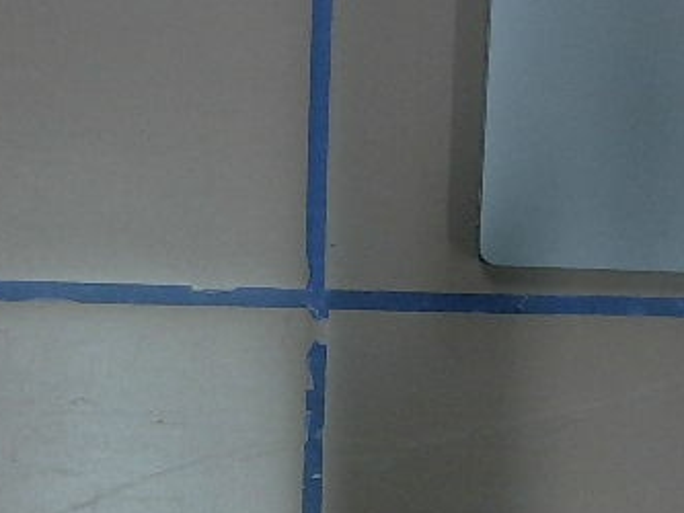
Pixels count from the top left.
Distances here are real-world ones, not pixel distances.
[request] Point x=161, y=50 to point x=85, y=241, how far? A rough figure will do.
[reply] 102 millimetres
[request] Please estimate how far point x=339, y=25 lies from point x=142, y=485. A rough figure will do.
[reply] 254 millimetres
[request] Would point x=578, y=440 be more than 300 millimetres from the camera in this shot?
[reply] yes
